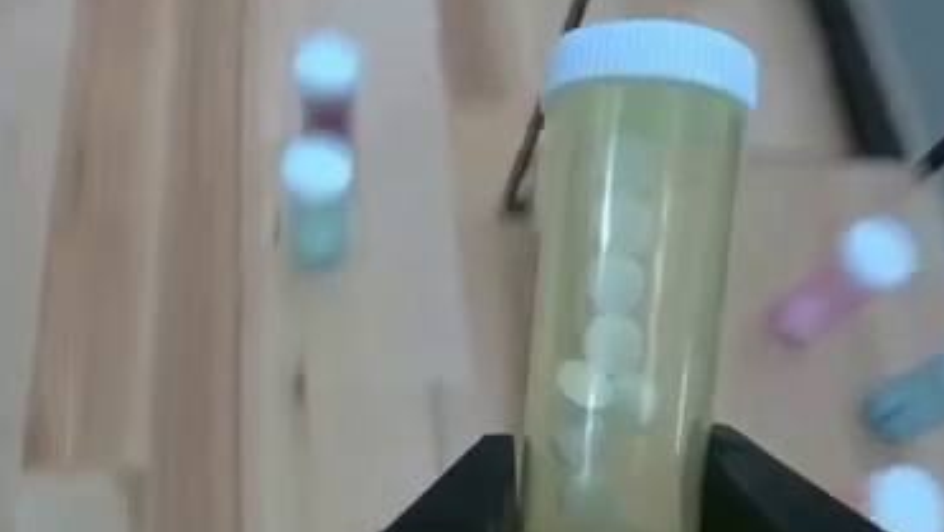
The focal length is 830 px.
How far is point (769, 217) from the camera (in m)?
0.370
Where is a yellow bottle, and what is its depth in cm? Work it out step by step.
Position in the image: (652, 80)
Opposite edges: (538, 286), (720, 309)
Size in the image = √((720 − 538)² + (309 − 286)²) = 183 px
Real size ≈ 2.2 cm
Distance from the camera = focal length × real size / size in the image = 830 × 2.2 / 183 = 10.0 cm
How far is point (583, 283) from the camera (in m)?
0.098
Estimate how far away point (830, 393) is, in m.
0.339
